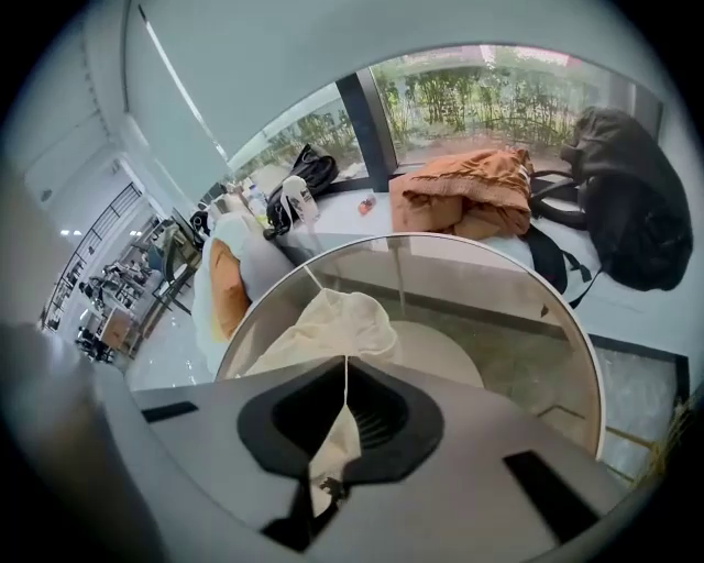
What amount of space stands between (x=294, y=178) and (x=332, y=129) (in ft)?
1.40

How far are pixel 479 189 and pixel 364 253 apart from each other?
280 millimetres

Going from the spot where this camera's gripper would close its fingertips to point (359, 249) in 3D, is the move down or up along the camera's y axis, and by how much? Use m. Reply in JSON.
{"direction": "up", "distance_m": 0.112}

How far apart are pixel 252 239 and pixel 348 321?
0.60m

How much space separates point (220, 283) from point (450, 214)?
0.80 m

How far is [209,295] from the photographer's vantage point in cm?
88.4

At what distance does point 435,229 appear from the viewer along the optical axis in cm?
35.7

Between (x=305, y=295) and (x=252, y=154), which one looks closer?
(x=305, y=295)

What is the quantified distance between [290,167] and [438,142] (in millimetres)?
1036

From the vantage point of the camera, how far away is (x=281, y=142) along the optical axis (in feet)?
2.95

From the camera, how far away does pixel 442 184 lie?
0.32 meters

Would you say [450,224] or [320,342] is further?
[450,224]

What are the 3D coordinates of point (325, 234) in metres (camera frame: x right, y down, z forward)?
(-0.083, -0.146, 0.569)

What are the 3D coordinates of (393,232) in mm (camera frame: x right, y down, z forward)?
(116, -115, 420)

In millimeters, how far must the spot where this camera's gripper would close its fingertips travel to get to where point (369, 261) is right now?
273

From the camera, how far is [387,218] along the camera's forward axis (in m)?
0.48

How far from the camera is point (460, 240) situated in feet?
0.87

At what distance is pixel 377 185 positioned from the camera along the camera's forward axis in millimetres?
577

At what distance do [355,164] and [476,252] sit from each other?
0.72 metres

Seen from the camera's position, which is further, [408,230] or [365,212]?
[365,212]

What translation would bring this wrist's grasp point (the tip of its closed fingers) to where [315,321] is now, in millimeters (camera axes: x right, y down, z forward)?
(-41, 11, 122)

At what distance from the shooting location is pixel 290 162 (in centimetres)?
104.6

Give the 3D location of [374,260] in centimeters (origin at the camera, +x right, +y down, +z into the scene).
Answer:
(5.5, -3.6, 35.6)

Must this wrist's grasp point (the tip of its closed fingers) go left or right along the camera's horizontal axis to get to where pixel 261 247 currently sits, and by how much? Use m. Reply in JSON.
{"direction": "left", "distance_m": 0.334}

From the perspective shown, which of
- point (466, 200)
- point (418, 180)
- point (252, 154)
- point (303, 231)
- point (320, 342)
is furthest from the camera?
point (252, 154)

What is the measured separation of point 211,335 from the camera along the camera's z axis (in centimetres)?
77.9

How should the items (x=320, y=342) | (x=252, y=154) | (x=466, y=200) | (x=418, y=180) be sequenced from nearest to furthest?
(x=320, y=342) → (x=466, y=200) → (x=418, y=180) → (x=252, y=154)
